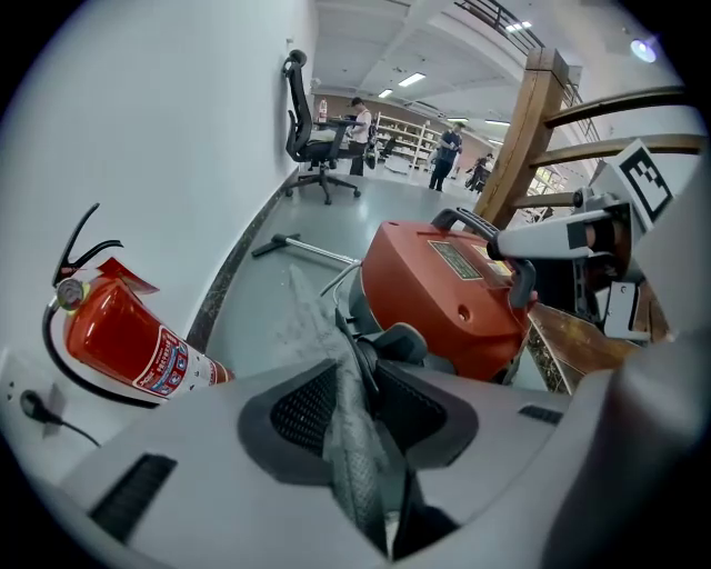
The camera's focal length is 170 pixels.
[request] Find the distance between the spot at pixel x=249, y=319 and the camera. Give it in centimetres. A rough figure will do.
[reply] approx. 51 cm
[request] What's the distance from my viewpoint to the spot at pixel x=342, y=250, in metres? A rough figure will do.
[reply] approx. 0.87 m
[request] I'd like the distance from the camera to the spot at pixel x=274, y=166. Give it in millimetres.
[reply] approx. 1034 mm
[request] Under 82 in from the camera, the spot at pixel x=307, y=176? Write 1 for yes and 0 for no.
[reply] 1
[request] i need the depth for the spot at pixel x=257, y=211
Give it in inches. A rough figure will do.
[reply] approx. 33 in
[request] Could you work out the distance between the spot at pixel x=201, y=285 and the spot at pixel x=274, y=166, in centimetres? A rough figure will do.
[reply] approx. 107 cm
